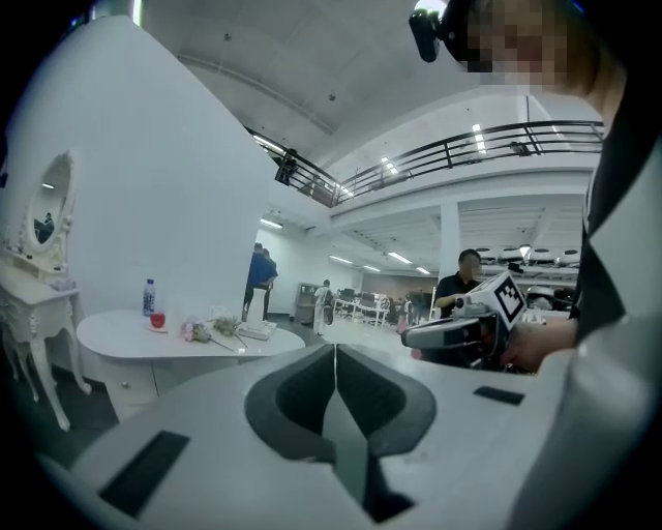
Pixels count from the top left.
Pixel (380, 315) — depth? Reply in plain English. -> Along the camera's viewing axis, pixel (380, 315) is 525 cm out.
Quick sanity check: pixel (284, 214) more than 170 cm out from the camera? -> yes
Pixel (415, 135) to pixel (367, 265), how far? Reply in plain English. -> The 3D distance between pixel (415, 135) and pixel (367, 265) comes to 385 cm.
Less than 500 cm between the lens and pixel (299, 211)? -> yes
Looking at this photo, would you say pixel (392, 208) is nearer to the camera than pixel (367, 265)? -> yes
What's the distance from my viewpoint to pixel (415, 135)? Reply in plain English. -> The estimated depth of pixel (415, 135) from the camera is 272 cm.
